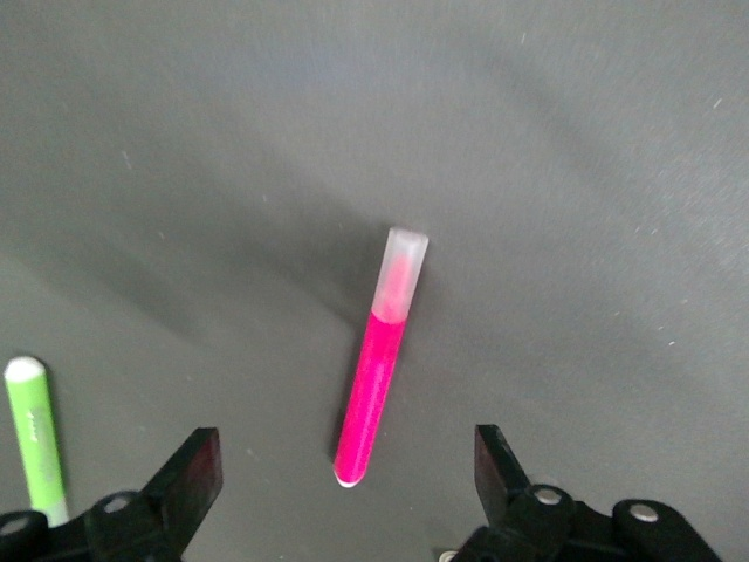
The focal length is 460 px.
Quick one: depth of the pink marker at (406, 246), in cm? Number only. 17.7
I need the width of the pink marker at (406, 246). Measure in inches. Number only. 0.6
